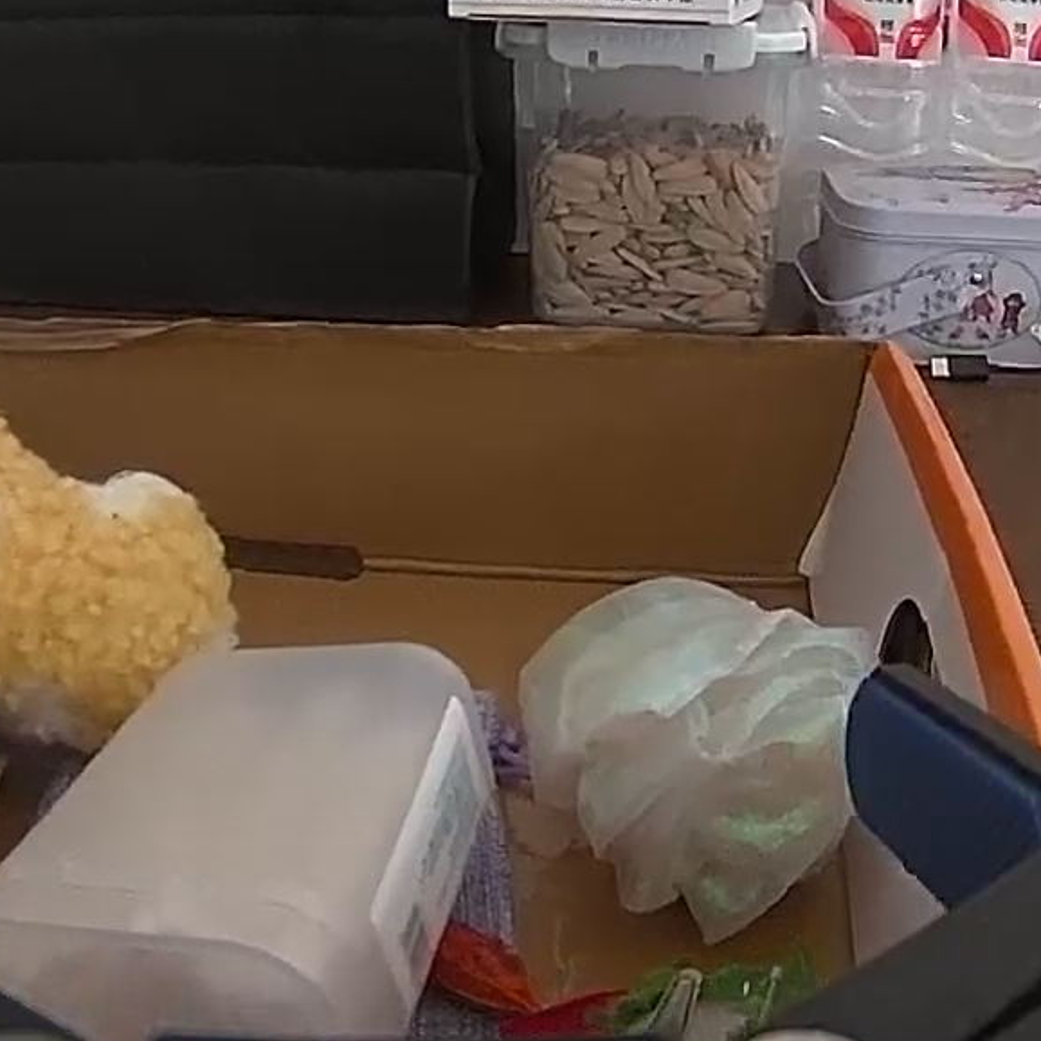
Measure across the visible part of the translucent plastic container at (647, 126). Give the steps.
Real span ≈ 10.0 cm
Edge pixels: (524, 188), (780, 167)
Apparent span = sqrt((780 - 524)^2 + (188 - 167)^2) = 257 px
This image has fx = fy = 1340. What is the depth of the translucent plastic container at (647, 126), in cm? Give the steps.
Depth = focal length * real span / apparent span = 1340 * 10.0 / 257 = 52.1 cm
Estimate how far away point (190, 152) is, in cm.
55.2
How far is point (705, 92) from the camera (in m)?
0.485
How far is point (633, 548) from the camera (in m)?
0.346
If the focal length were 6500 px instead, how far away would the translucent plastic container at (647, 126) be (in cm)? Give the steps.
Depth = focal length * real span / apparent span = 6500 * 10.0 / 257 = 252.9 cm
